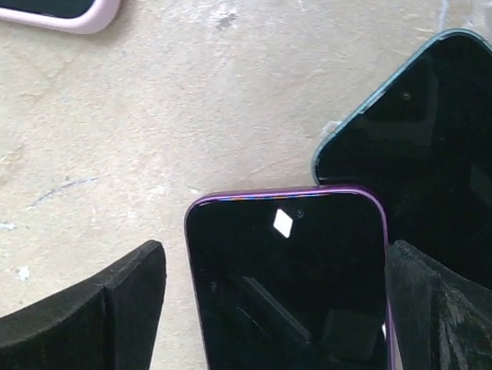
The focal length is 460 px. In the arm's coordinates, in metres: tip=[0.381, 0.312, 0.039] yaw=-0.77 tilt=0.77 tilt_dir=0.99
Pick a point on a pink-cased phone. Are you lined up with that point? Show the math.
Pink-cased phone: pixel (310, 190)
Where the gripper would land if lowered straight down: (281, 241)
Offset right in the image ≈ 0.010 m
Offset up in the image ≈ 0.018 m
Image right, in the arm's axes = (cos(yaw), sin(yaw)) = (cos(-0.77), sin(-0.77)) = (0.718, -0.696)
Image up, in the arm's axes = (-sin(yaw), cos(yaw)) = (0.696, 0.718)
Move = offset right × image right + offset up × image up = 0.010 × (0.718, -0.696) + 0.018 × (0.696, 0.718) = (0.020, 0.006) m
Goal = tip + move = (0.381, 0.312) + (0.020, 0.006) = (0.401, 0.318) m
Distance to move = √(0.020² + 0.006²) = 0.021 m
Lined up (within 0.02 m)? 0.021 ≥ 0.02, so no
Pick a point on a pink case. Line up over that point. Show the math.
Pink case: pixel (95, 19)
Where the gripper would land if lowered straight down: (281, 241)
Offset right in the image ≈ -0.065 m
Offset up in the image ≈ 0.077 m
Image right, in the arm's axes = (cos(yaw), sin(yaw)) = (cos(-0.77), sin(-0.77)) = (0.718, -0.696)
Image up, in the arm's axes = (-sin(yaw), cos(yaw)) = (0.696, 0.718)
Move = offset right × image right + offset up × image up = -0.065 × (0.718, -0.696) + 0.077 × (0.696, 0.718) = (0.007, 0.101) m
Goal = tip + move = (0.381, 0.312) + (0.007, 0.101) = (0.388, 0.413) m
Distance to move = √(0.007² + 0.101²) = 0.101 m
Lined up before moving (within 0.02 m)? 0.101 ≥ 0.02, so no
